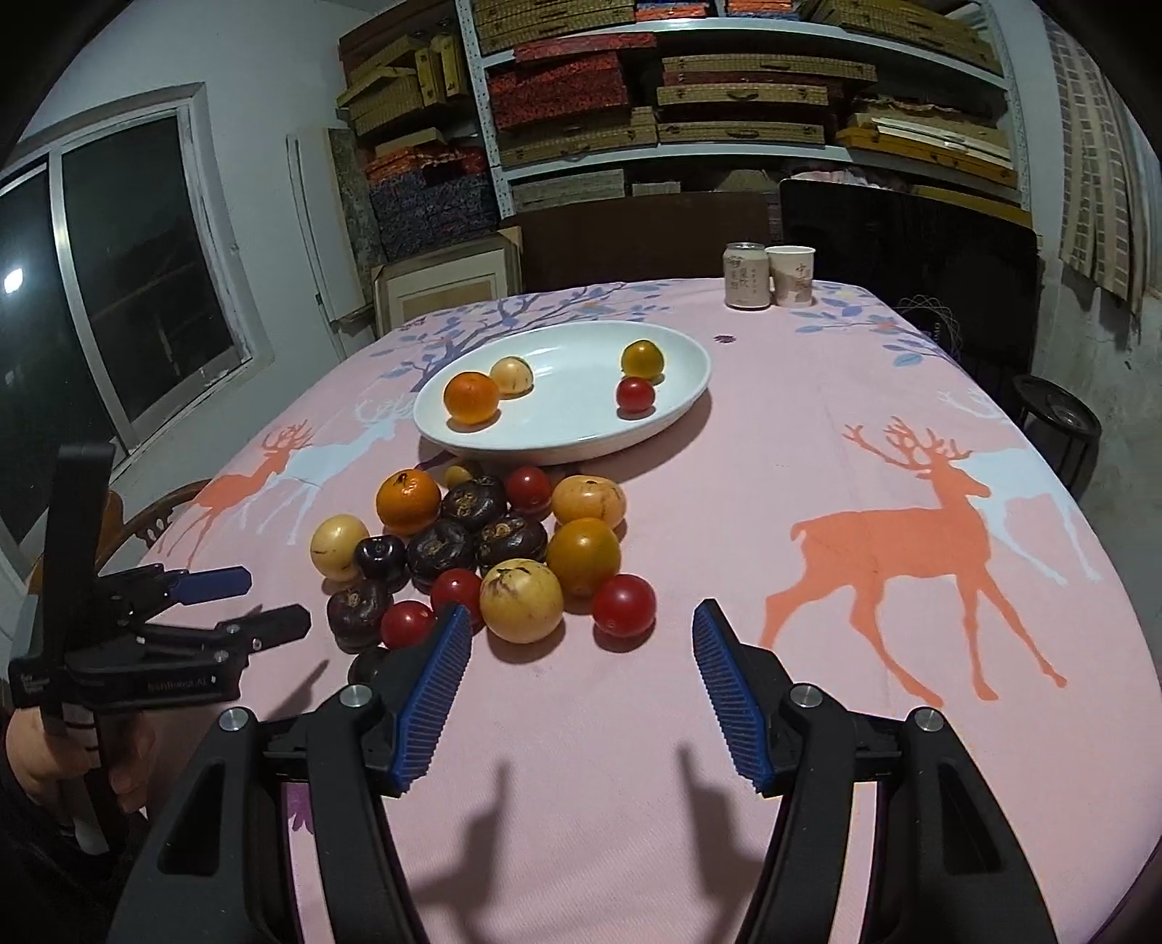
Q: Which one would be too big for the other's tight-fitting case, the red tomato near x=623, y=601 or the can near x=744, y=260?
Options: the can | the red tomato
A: the can
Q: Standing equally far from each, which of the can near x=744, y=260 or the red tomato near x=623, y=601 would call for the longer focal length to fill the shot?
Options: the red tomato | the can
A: the red tomato
